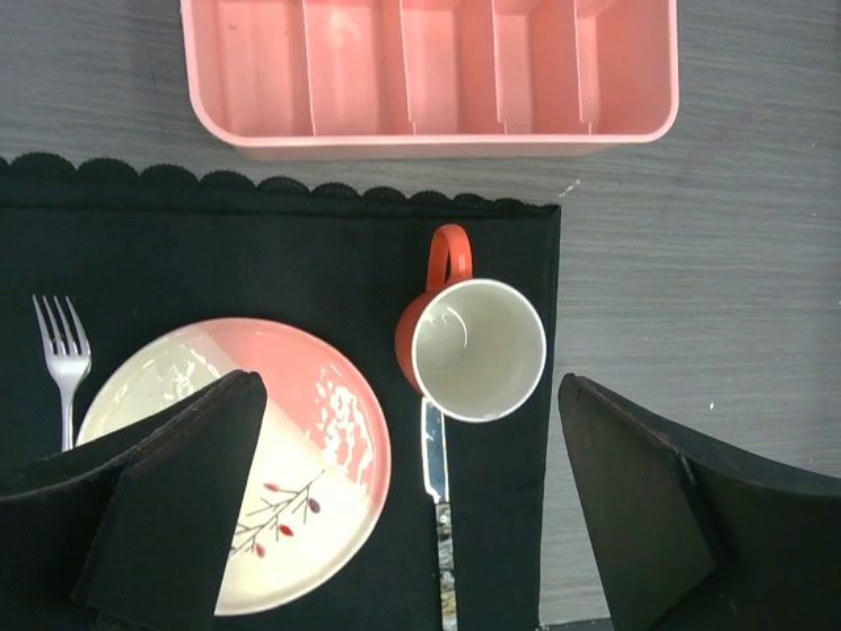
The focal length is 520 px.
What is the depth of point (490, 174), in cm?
40.5
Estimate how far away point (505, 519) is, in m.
0.418
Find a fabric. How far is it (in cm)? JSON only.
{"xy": [155, 250], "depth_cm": 34.5}
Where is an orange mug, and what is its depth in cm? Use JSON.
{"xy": [471, 335], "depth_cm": 38.3}
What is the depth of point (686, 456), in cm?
8.4
